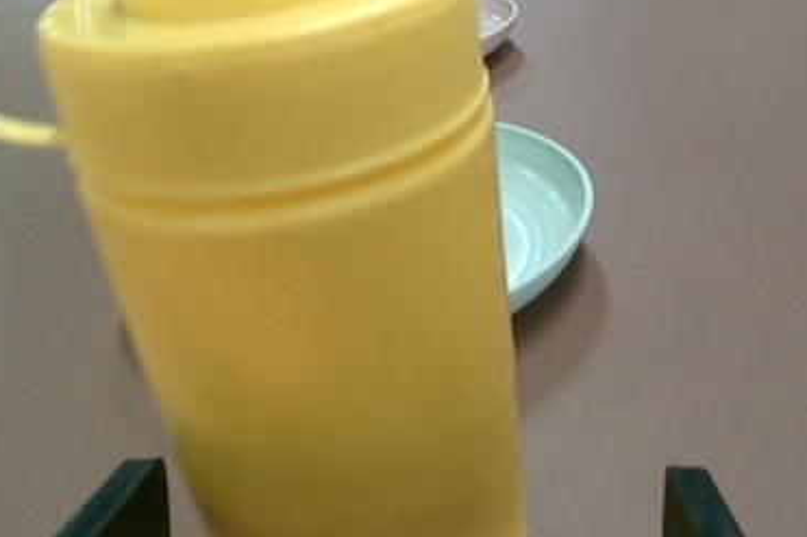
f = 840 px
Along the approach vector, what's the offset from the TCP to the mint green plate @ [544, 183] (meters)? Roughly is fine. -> approx. 0.23 meters
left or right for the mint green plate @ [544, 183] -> right
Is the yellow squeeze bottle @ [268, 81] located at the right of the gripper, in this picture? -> no
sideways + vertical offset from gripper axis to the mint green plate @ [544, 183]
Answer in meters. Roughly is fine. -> right: 0.04 meters, up: 0.03 meters
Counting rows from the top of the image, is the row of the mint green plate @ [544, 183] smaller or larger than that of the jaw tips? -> smaller
